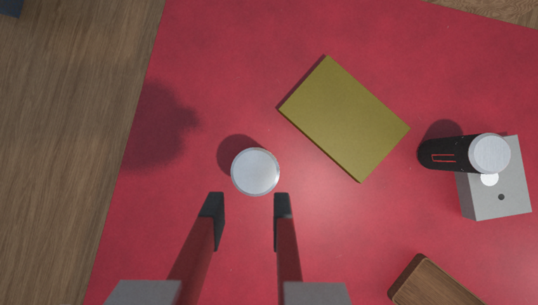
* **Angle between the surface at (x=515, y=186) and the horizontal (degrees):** 0
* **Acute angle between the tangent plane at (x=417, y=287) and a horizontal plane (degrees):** 0
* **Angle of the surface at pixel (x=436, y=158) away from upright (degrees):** 0
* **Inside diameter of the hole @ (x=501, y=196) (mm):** 10
